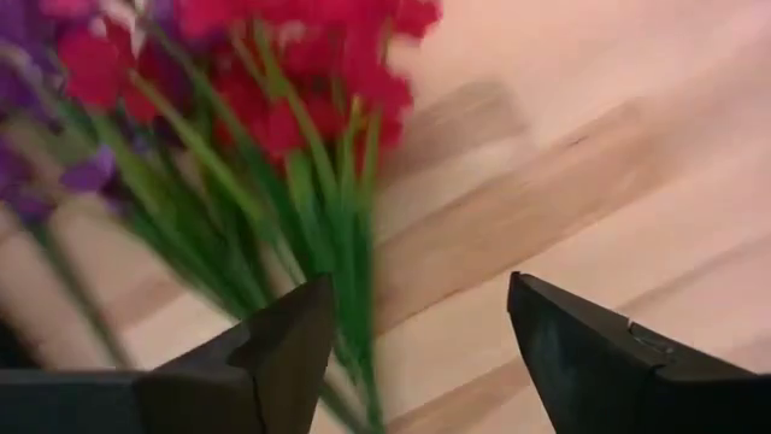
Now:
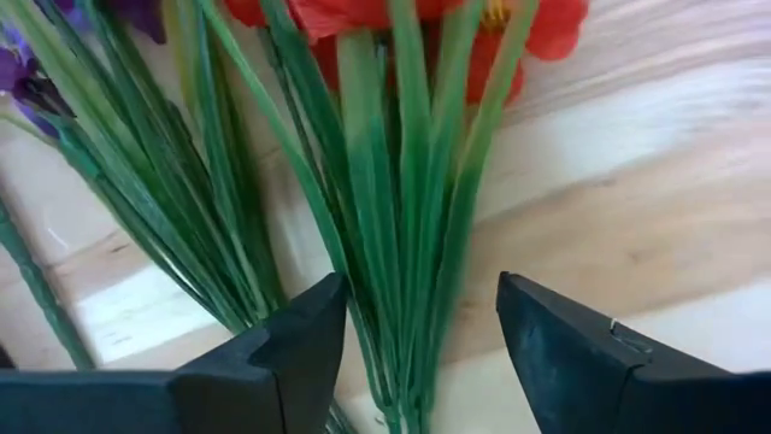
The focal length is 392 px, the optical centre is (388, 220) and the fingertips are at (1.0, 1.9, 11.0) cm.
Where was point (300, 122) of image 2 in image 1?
[264, 200]
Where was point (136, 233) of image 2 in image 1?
[179, 271]
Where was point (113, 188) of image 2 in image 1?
[164, 245]
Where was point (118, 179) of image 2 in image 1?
[169, 238]
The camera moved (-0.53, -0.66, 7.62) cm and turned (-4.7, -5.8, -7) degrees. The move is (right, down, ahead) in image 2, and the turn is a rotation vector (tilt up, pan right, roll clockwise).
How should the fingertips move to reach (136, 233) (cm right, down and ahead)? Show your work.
In image 1: (179, 271)
Lens distortion: small
Without the rotation = (179, 271) rotated by (4.7, 5.8, 7) degrees = (226, 215)
Disparity in x = 226 - 136 = 90 px
Pixels from centre = 226 - 388 = -162 px
Depth = (focal length · move right - pixels from centre · move ahead) / disparity = (392 · (-0.53) - (-162) · 7.62) / 90 = (-207.76 - (-1234.44)) / 90 = 1026.68 / 90 = 11.4 cm
Right of the camera = (x - centre x) · depth / focal length = (136 - 388) · 11.4 / 392 = -7.3 cm
Down from the camera = (y - centre y) · depth / focal length = (233 - 220) · 11.4 / 392 = 0.4 cm
From the fingertips = (right, down, depth) - fingertips = (-7.3, 0.4, 11.4) - (1.0, 1.9, 11.0) = (-8.3, -1.5, 0.4) cm
If I closed now, would that point be between the fingertips? no
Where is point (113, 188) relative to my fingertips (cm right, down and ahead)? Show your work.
In image 1: (164, 245)
Lens distortion: small
Without the rotation = (164, 245) rotated by (4.7, 5.8, 7) degrees = (214, 189)
Disparity in x = 214 - 113 = 101 px
Pixels from centre = 214 - 388 = -174 px
Depth = (focal length · move right - pixels from centre · move ahead) / disparity = (392 · (-0.53) - (-174) · 7.62) / 101 = (-207.76 - (-1325.88)) / 101 = 1118.12 / 101 = 11.1 cm
Right of the camera = (x - centre x) · depth / focal length = (113 - 388) · 11.1 / 392 = -7.8 cm
Down from the camera = (y - centre y) · depth / focal length = (188 - 220) · 11.1 / 392 = -0.9 cm
From the fingertips = (right, down, depth) - fingertips = (-7.8, -0.9, 11.1) - (1.0, 1.9, 11.0) = (-8.8, -2.8, 0.1) cm
If I closed now, would that point be between the fingertips? no
